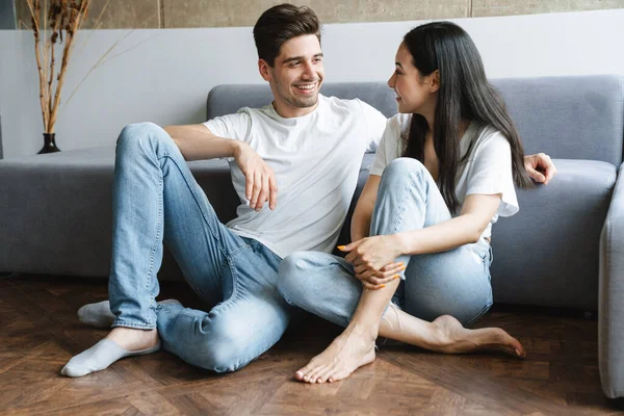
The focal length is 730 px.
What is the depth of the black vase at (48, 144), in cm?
355.7
